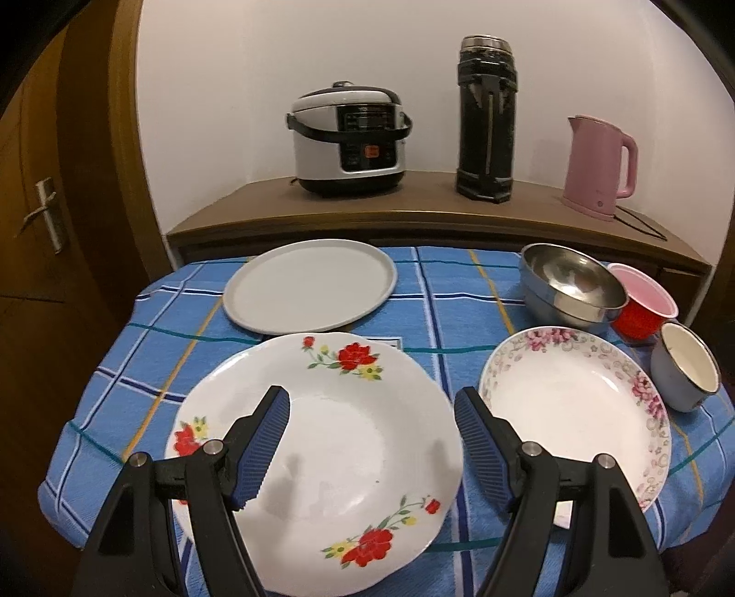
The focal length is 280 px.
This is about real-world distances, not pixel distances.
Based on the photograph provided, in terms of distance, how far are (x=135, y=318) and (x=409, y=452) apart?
364mm

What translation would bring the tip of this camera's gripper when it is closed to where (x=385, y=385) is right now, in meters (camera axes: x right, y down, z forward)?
(0.010, 0.011, 0.052)

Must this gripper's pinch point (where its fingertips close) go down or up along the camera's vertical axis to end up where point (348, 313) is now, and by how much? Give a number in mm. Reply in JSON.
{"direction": "up", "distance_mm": 38}

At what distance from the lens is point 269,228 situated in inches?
16.13

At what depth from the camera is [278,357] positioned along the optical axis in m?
0.20

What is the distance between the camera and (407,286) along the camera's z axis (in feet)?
1.01

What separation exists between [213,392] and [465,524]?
0.594 ft

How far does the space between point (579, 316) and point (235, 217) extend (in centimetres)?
50.6

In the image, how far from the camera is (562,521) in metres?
0.10

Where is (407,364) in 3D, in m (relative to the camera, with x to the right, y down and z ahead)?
(0.025, 0.032, 0.184)

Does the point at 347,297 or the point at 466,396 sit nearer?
the point at 466,396

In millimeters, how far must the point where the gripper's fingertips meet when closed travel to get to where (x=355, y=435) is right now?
57

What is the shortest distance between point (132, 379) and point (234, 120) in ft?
2.33

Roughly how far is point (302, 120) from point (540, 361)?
1.559 ft

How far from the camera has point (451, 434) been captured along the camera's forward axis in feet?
0.46

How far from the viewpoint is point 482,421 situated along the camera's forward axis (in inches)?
3.39

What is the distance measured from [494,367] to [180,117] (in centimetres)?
66.6

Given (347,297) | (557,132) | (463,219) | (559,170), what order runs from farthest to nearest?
(559,170) → (557,132) → (463,219) → (347,297)

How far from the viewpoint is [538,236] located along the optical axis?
38.8 cm

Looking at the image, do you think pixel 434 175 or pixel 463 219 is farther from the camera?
pixel 434 175

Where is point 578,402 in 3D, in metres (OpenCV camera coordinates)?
(0.165, 0.068, 0.171)

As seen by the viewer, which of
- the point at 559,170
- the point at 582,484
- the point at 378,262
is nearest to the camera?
the point at 582,484

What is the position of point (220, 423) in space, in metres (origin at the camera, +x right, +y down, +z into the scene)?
(-0.101, 0.072, 0.161)

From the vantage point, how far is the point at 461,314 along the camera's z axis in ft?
0.88

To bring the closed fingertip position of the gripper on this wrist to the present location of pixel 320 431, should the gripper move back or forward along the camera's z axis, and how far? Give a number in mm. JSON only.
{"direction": "forward", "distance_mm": 40}

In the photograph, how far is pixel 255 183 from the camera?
0.69 meters

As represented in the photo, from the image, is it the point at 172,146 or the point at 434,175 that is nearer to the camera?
the point at 172,146
